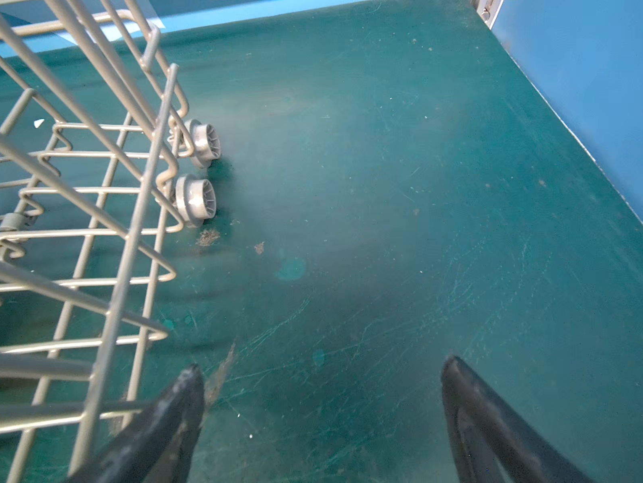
Seen from the camera, the surface at (582, 436) lies at a depth of 5.6 inches.
The surface at (266, 205) lies at roughly 8.1 inches from the camera.
The camera sees the surface at (528, 64) at a depth of 12.1 inches.
The surface at (555, 378) lies at roughly 6.0 inches from the camera.
The surface at (555, 378) lies at a distance from the surface at (266, 205) of about 7.8 inches.
In camera coordinates, the surface at (181, 405) has a depth of 3.3 inches.
The 3D distance between the surface at (528, 64) and the surface at (181, 405) comes to 17.0 inches.
